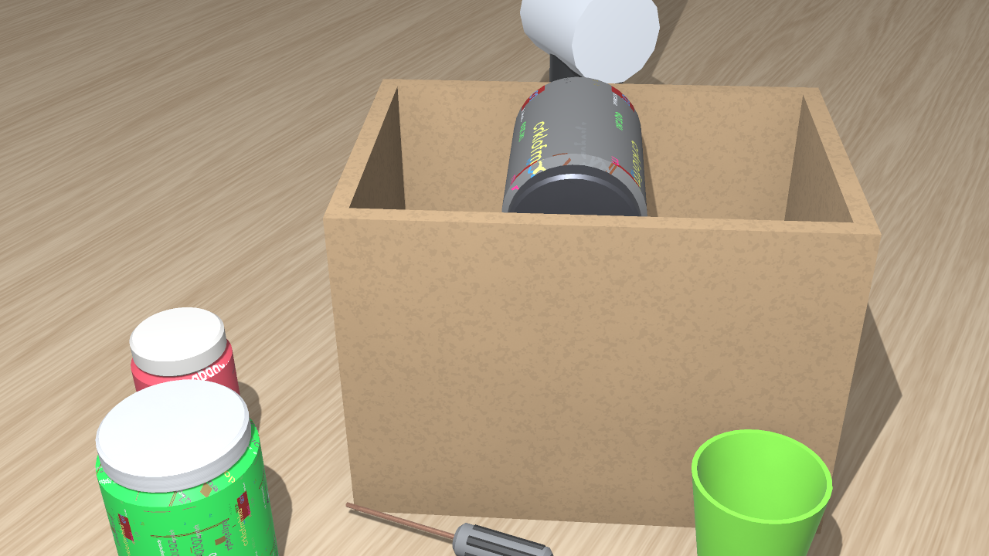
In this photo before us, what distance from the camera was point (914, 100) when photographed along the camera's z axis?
4.185 ft

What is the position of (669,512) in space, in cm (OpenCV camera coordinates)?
(11.1, 14.9, 70.1)

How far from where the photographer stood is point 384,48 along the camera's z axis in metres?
1.439

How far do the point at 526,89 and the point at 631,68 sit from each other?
0.330m

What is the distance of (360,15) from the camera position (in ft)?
5.078

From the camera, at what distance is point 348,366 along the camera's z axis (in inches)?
25.95

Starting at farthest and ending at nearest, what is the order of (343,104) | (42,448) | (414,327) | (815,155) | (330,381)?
(343,104) → (330,381) → (42,448) → (815,155) → (414,327)

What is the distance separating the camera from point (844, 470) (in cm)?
75.0

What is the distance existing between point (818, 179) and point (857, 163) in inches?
19.39

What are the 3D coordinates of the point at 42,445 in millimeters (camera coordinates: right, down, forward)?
(-320, 119, 782)

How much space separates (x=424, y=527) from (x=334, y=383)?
18.2 centimetres

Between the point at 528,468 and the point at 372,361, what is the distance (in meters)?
0.122

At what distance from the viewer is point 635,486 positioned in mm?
692

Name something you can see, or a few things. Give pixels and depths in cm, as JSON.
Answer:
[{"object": "jar", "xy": [185, 473], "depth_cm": 57.8}]

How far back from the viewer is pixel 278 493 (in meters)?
0.738

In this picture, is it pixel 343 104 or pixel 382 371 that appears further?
pixel 343 104

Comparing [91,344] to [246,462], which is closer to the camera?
[246,462]

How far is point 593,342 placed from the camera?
0.635 meters
